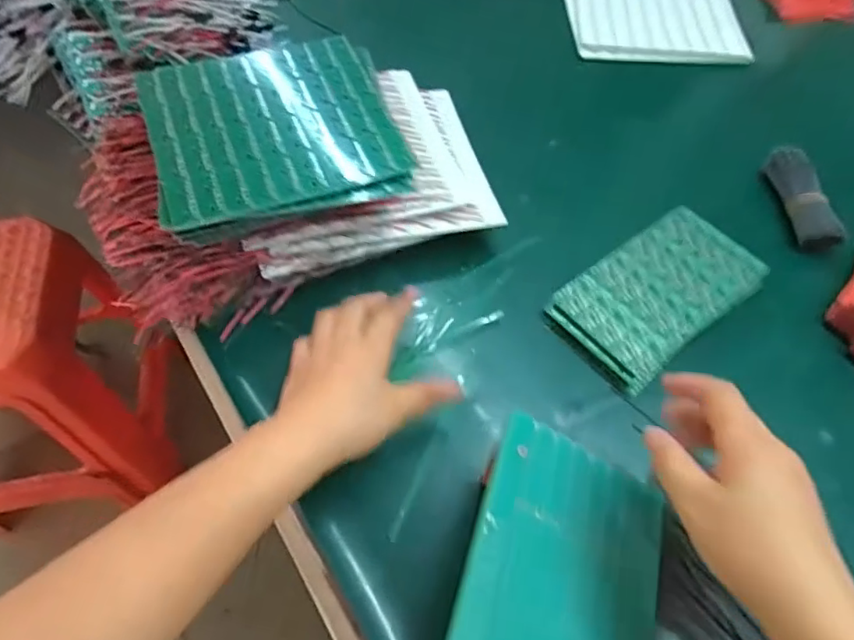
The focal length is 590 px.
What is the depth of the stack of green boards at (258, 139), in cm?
51.9
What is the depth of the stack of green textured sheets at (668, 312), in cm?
53.9
